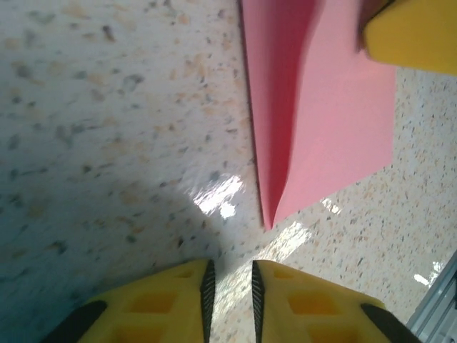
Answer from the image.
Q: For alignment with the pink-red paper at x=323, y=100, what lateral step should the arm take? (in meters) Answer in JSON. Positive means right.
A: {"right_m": 0.036}
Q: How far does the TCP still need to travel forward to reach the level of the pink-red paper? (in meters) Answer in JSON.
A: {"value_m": 0.047}
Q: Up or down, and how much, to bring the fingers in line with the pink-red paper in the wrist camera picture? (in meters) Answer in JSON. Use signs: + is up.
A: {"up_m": 0.047}
